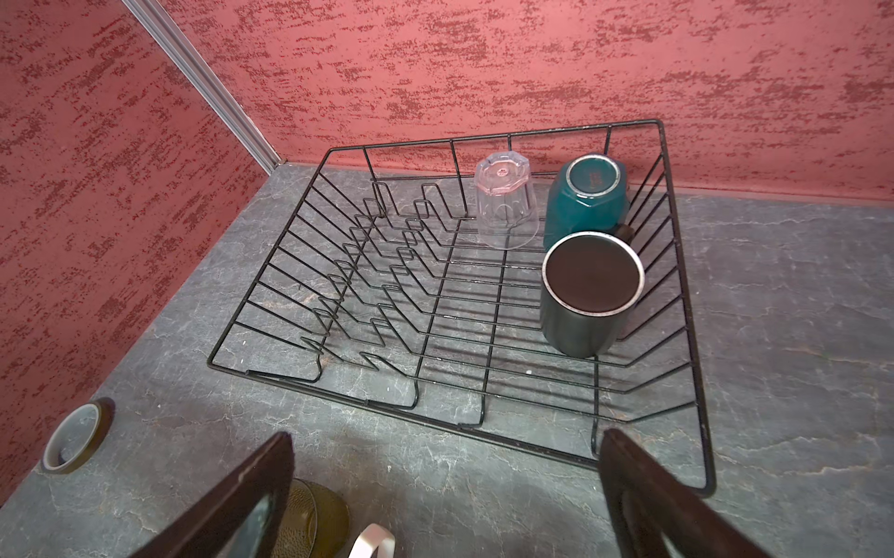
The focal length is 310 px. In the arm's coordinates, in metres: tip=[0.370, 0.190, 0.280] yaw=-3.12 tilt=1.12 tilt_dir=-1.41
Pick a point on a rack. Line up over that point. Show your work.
Rack: at (386, 316)
Where the gripper would land: (517, 496)
Offset right in the picture ≈ -0.140 m
Offset up in the picture ≈ 0.190 m
Picture right, in the arm's axes = (cos(yaw), sin(yaw)) = (cos(-3.12), sin(-3.12)) = (-1.000, -0.022)
Picture up, in the arm's axes = (-sin(yaw), cos(yaw)) = (0.022, -1.000)
Move = offset right × picture right + offset up × picture up = -0.140 × (-1.000, -0.022) + 0.190 × (0.022, -1.000) = (0.144, -0.187) m
New position = tip + move = (0.370, 0.190) + (0.144, -0.187) = (0.514, 0.003) m
Length of the move = √(0.144² + (-0.187)²) = 0.236 m
Lined up to begin with (within 0.02 m)? 0.236 ≥ 0.02, so no
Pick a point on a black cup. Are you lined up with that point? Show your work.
Black cup: at (591, 272)
Where the gripper would land: (517, 496)
Offset right in the picture ≈ 0.096 m
Offset up in the picture ≈ 0.144 m
Picture right, in the arm's axes = (cos(yaw), sin(yaw)) = (cos(-3.12), sin(-3.12)) = (-1.000, -0.022)
Picture up, in the arm's axes = (-sin(yaw), cos(yaw)) = (0.022, -1.000)
Move = offset right × picture right + offset up × picture up = 0.096 × (-1.000, -0.022) + 0.144 × (0.022, -1.000) = (-0.093, -0.146) m
New position = tip + move = (0.370, 0.190) + (-0.093, -0.146) = (0.277, 0.044) m
Length of the move = √((-0.093)² + (-0.146)²) = 0.173 m
Lined up (within 0.02 m)? 0.173 ≥ 0.02, so no
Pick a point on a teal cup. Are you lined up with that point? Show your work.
Teal cup: at (588, 204)
Where the gripper would land: (517, 496)
Offset right in the picture ≈ 0.109 m
Offset up in the picture ≈ 0.205 m
Picture right, in the arm's axes = (cos(yaw), sin(yaw)) = (cos(-3.12), sin(-3.12)) = (-1.000, -0.022)
Picture up, in the arm's axes = (-sin(yaw), cos(yaw)) = (0.022, -1.000)
Move = offset right × picture right + offset up × picture up = 0.109 × (-1.000, -0.022) + 0.205 × (0.022, -1.000) = (-0.104, -0.207) m
New position = tip + move = (0.370, 0.190) + (-0.104, -0.207) = (0.266, -0.017) m
Length of the move = √((-0.104)² + (-0.207)²) = 0.232 m
Lined up (within 0.02 m)? 0.232 ≥ 0.02, so no
